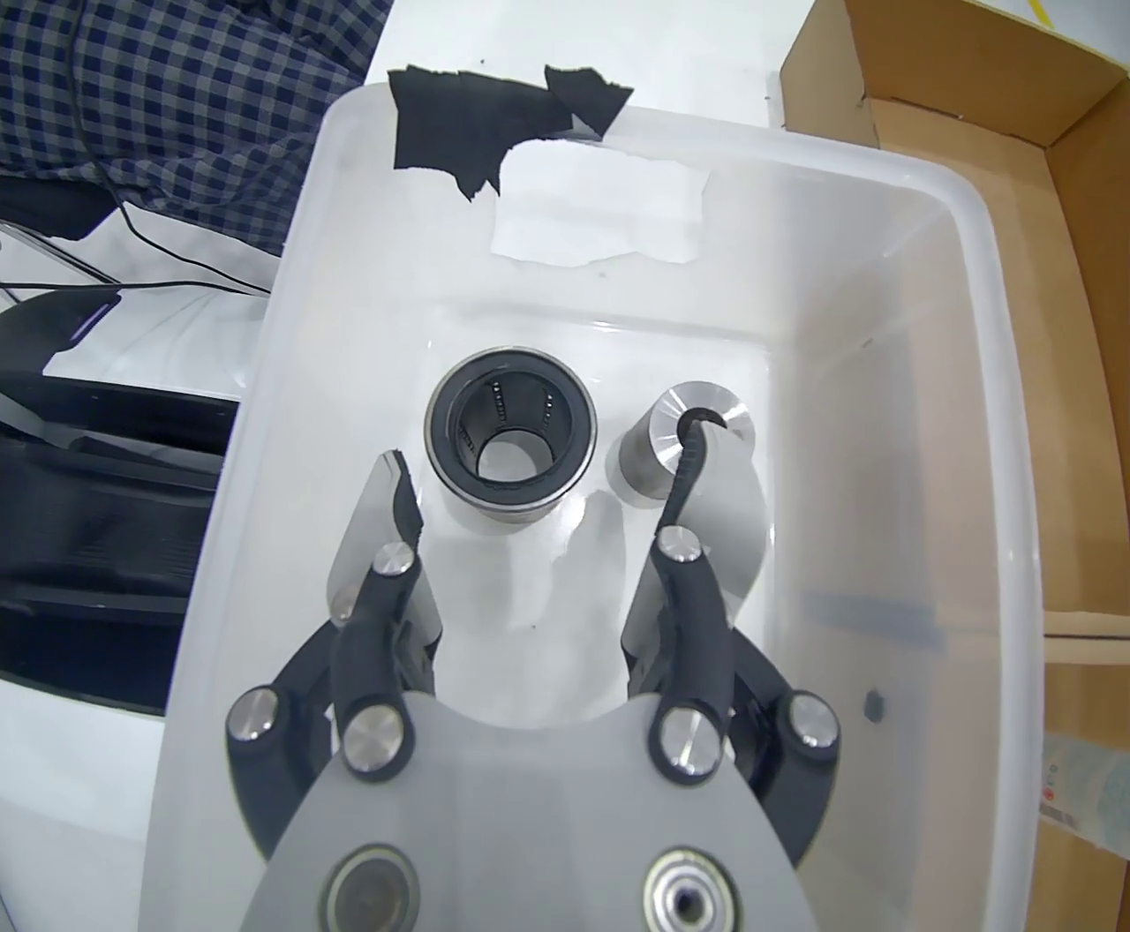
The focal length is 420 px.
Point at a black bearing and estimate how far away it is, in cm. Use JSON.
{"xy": [508, 389], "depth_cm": 13.7}
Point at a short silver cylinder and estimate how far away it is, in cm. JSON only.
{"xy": [649, 447], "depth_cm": 14.8}
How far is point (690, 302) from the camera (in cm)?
18.3
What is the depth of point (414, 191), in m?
0.139
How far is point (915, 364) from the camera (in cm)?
12.6
